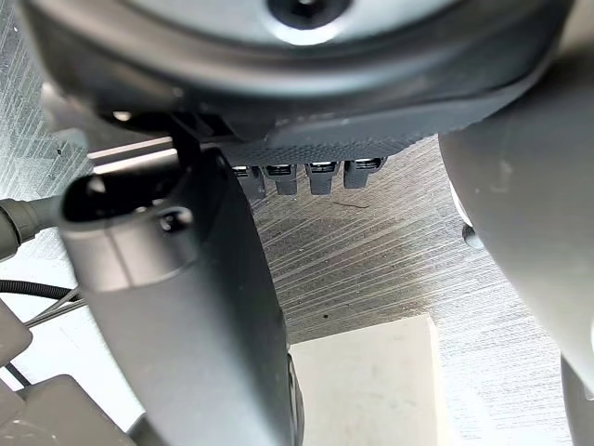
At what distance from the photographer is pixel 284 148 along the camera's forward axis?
7.3 centimetres

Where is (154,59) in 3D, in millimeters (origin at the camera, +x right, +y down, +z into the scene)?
(-24, -27, 45)

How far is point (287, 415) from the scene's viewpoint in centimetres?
7.7

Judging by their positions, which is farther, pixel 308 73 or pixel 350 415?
pixel 350 415

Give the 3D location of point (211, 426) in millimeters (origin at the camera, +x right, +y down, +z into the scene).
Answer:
(-21, 45, 64)

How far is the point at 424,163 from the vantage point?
0.53 meters

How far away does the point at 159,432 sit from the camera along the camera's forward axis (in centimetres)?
6.3

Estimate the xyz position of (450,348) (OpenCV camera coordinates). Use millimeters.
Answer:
(377, 307, 713)

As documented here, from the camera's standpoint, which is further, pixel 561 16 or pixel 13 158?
pixel 13 158

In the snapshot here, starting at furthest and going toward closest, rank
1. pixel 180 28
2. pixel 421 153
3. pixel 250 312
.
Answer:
pixel 421 153
pixel 250 312
pixel 180 28

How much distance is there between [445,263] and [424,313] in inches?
5.90

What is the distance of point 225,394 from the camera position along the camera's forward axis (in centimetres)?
6.2

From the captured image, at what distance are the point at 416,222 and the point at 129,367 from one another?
59.5 centimetres

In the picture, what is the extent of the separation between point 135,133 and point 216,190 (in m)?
0.02

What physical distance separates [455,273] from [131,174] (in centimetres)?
68.5

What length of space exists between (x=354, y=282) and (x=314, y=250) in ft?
0.42

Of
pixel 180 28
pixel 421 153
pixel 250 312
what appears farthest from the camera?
pixel 421 153

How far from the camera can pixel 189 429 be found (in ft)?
0.21

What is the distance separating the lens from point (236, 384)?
6.3 cm

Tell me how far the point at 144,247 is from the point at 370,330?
30.07 inches

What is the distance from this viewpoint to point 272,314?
0.253 ft

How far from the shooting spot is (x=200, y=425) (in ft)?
0.21
